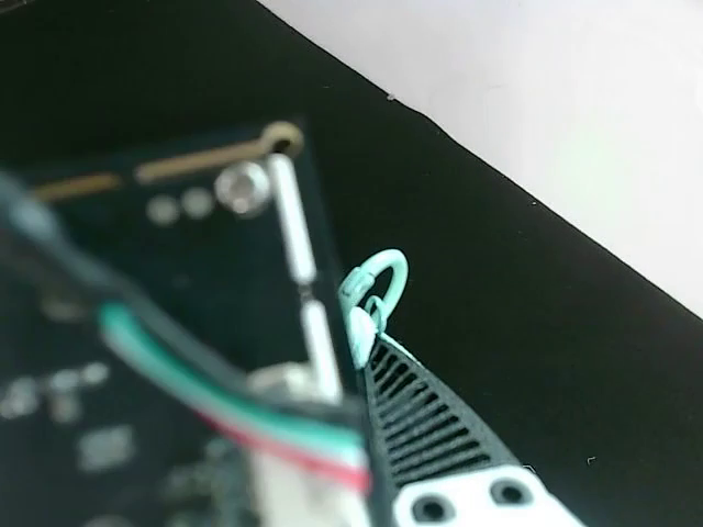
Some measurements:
**Question:** The surface at (482, 193) and the surface at (569, 267): distance?
**Answer:** 10.5 cm or so.

**Question:** i need the depth for the surface at (349, 153)
**Answer:** 47.3 cm.

**Question:** Where along the depth axis is the surface at (491, 225), counting from the camera?
**Answer:** The camera is 46.5 cm from the surface at (491, 225).

